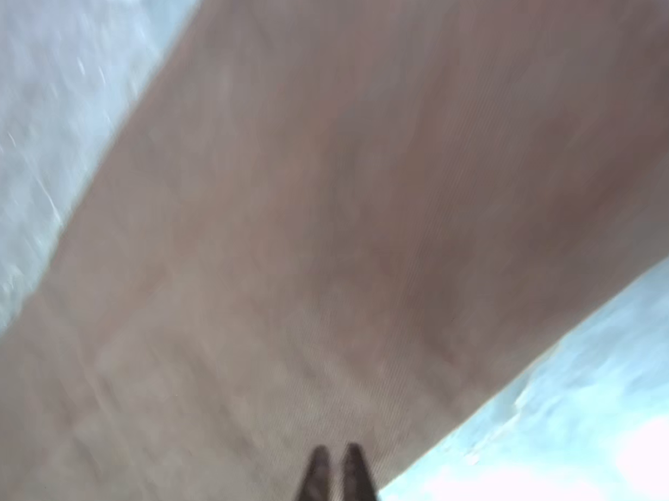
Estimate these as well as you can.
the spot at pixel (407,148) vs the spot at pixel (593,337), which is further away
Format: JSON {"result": "spot at pixel (407,148)"}
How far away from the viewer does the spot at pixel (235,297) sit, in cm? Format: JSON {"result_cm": 20.2}
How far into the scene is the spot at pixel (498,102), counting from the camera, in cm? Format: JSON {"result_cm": 15.4}
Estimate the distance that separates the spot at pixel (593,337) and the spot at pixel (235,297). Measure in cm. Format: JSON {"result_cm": 16.5}
